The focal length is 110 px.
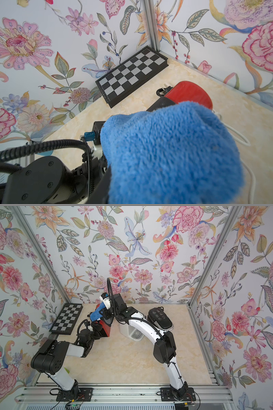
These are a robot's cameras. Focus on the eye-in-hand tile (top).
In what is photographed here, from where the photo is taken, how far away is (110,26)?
0.45 m

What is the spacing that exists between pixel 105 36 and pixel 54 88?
0.28m

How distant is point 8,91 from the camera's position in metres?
0.39

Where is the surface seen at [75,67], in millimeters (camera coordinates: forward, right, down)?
(465, -250, -133)

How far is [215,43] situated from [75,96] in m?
0.58

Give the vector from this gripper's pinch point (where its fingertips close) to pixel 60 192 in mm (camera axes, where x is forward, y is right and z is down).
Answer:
(59, -102, 64)

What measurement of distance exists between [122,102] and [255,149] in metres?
0.42

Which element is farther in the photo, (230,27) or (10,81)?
(10,81)

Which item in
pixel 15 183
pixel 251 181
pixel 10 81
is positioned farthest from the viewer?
pixel 10 81

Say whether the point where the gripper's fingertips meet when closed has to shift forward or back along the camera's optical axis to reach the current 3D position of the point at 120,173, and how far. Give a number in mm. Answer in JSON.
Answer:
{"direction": "back", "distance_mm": 37}

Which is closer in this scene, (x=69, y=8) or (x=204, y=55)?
(x=69, y=8)

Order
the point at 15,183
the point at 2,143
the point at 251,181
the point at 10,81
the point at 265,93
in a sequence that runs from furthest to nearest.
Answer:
the point at 2,143
the point at 10,81
the point at 265,93
the point at 251,181
the point at 15,183

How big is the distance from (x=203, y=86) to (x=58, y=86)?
56.9 cm

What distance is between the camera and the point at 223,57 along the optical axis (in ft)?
1.20

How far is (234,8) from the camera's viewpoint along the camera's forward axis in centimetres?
27.1

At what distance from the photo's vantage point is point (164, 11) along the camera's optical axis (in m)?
0.45

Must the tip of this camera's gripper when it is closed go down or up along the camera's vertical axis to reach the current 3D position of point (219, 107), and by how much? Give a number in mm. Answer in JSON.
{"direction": "up", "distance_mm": 31}

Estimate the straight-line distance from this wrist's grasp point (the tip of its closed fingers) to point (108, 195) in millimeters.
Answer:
41

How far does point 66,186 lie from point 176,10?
1.774ft

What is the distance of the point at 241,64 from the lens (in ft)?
1.10

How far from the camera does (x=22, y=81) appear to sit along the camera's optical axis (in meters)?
0.40

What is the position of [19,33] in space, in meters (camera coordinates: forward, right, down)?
(0.333, -0.343, -0.189)

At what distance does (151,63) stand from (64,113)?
462mm

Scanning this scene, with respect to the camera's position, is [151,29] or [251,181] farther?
[151,29]

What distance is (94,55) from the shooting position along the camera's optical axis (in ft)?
1.58

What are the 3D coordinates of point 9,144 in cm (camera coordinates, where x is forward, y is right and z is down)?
(48.5, -52.2, 16.4)

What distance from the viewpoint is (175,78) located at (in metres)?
0.47
